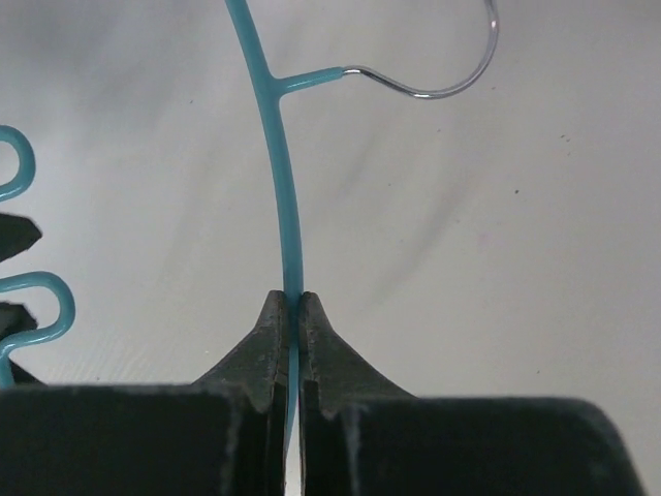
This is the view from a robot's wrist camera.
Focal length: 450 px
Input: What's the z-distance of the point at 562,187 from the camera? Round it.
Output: The camera is 25 cm from the point at 562,187.
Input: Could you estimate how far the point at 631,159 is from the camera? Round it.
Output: It's roughly 24 cm from the lens.
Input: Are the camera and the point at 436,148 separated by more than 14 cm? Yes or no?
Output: yes
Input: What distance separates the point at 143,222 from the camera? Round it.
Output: Roughly 28 cm from the viewpoint.
